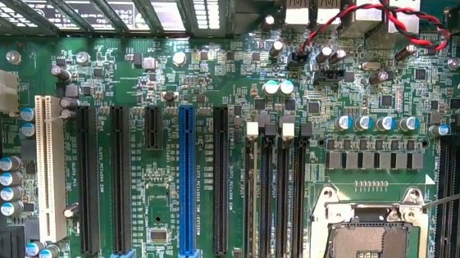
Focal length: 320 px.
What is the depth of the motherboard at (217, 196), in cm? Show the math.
Physical size ≈ 27.3 cm
Edge pixels: (5, 202), (437, 190)
Apparent size = √((437 - 5)² + (202 - 190)²) = 432 px
Distance from the camera = focal length · physical size / apparent size = 320 · 27.3 / 432 = 20.2 cm
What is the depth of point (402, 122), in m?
0.20
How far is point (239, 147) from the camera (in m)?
0.20
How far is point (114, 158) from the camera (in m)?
0.20
